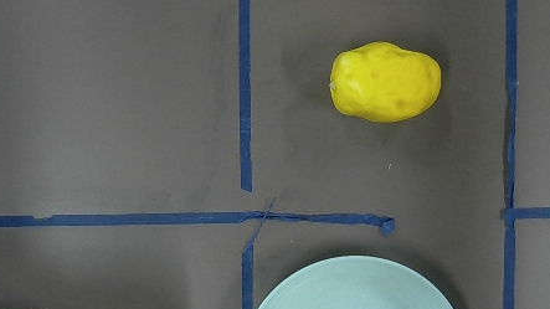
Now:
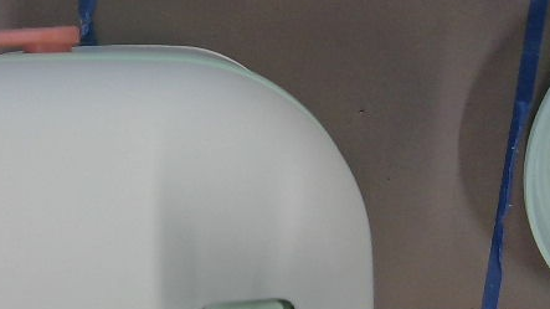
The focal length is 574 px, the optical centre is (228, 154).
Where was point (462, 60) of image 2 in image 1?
[204, 306]
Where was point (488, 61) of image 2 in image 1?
[221, 306]
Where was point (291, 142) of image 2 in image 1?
out of view
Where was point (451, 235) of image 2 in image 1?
out of view
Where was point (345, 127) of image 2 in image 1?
out of view
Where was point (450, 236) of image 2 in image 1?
out of view
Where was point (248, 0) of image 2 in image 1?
[69, 277]
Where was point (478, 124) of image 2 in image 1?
out of view
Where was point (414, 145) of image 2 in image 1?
out of view
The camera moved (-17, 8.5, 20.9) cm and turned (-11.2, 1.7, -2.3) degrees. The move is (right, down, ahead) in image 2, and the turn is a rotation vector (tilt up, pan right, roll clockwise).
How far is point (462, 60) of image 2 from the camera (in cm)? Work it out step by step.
In image 1: (204, 306)
Lens distortion: small
With the camera's turn undone = (204, 306) rotated by (11.2, -1.7, 2.3) degrees = (184, 189)
Shift in x = 184 - 462 = -278 px
Pixels from centre = 184 - 228 = -44 px
Depth = (focal length * move right - pixels from centre * move ahead) / shift = (574 * (-17) - (-44) * 20.9) / (-278) = (-9758 - (-919.6)) / (-278) = -8838.4 / (-278) = 31.8 cm
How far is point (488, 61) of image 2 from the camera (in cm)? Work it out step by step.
In image 1: (221, 306)
Lens distortion: small
With the camera's turn undone = (221, 306) rotated by (11.2, -1.7, 2.3) degrees = (201, 190)
Shift in x = 201 - 488 = -287 px
Pixels from centre = 201 - 228 = -27 px
Depth = (focal length * move right - pixels from centre * move ahead) / shift = (574 * (-17) - (-27) * 20.9) / (-287) = (-9758 - (-564.3)) / (-287) = -9193.7 / (-287) = 32.0 cm
